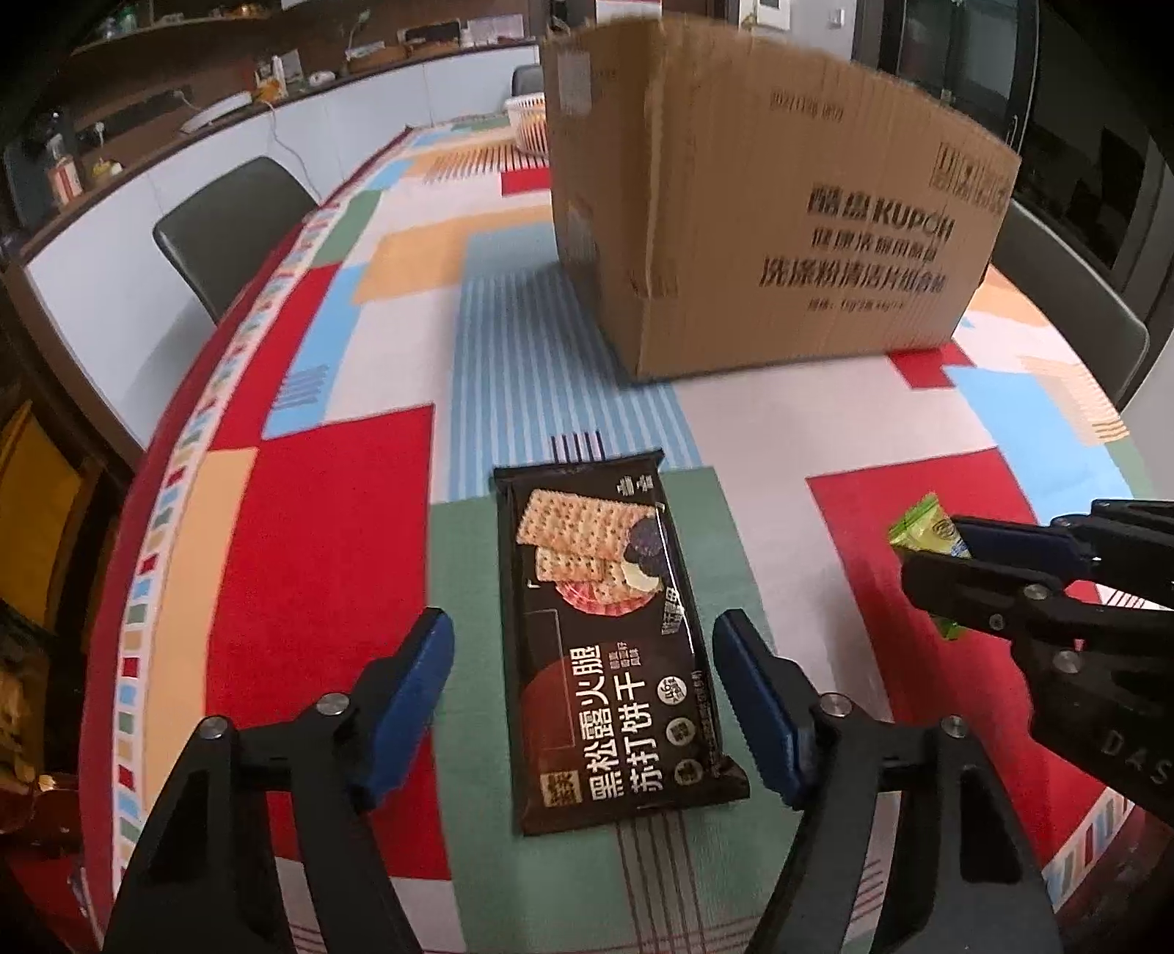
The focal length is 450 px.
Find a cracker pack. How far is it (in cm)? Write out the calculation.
Position in the image: (613, 646)
Opposite edges: (504, 653), (700, 628)
Size in the image = sqrt((700 - 504)**2 + (653 - 628)**2) = 198 px
Physical size ~ 5.7 cm
Distance from the camera = focal length * physical size / size in the image = 450 * 5.7 / 198 = 13.0 cm
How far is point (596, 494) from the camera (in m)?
0.15
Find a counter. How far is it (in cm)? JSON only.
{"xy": [331, 514], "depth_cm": 16.4}
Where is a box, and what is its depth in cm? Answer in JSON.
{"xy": [771, 221], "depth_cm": 13.2}
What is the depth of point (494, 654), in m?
0.14
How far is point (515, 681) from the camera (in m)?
0.12
